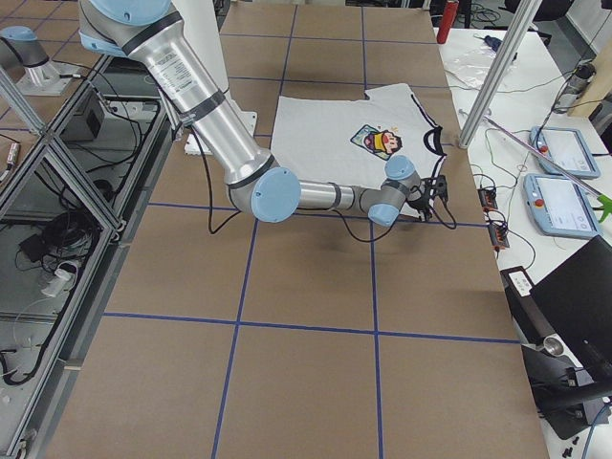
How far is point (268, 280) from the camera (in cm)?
110.0
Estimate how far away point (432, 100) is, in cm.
162.8
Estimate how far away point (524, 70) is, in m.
1.96
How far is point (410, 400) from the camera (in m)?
0.91
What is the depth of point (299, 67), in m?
1.78
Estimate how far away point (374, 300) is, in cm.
106.2
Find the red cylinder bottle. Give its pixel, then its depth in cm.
(449, 14), 198.7 cm
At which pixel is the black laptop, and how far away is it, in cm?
(567, 313), 90.9 cm
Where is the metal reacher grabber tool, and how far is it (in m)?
(547, 159), 1.489 m
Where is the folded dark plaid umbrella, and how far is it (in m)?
(489, 40), 2.087 m
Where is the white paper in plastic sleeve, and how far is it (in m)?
(472, 62), 1.976 m
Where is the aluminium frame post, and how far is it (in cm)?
(523, 16), 101.8 cm
